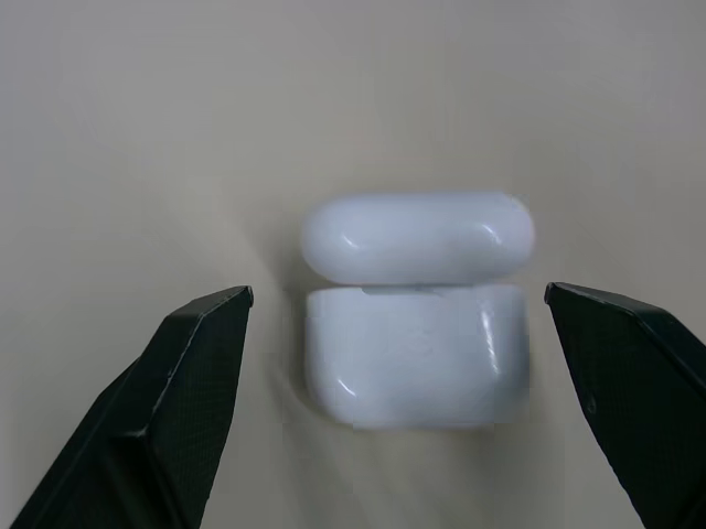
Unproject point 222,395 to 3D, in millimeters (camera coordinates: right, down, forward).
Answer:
(-22, 23, 78)

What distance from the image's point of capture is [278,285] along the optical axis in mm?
121

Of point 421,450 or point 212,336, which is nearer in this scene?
point 212,336

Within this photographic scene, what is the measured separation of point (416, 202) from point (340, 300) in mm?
28

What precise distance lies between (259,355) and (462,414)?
5.3cm

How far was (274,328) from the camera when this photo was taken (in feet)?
0.383

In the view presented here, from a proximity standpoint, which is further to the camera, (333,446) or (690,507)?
(333,446)

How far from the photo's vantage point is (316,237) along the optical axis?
0.097 meters

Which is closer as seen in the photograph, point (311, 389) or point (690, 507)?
point (690, 507)

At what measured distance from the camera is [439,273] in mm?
96

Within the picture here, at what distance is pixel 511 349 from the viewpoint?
0.093 meters

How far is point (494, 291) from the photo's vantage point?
99mm

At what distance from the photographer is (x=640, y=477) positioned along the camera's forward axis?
0.222 feet

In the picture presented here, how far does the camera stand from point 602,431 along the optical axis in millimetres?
77

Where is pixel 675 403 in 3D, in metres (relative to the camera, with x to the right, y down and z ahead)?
(0.047, 0.020, 0.061)

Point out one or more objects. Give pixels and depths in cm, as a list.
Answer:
- white case (418, 331): 9.6 cm

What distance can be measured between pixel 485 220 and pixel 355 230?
0.028 meters
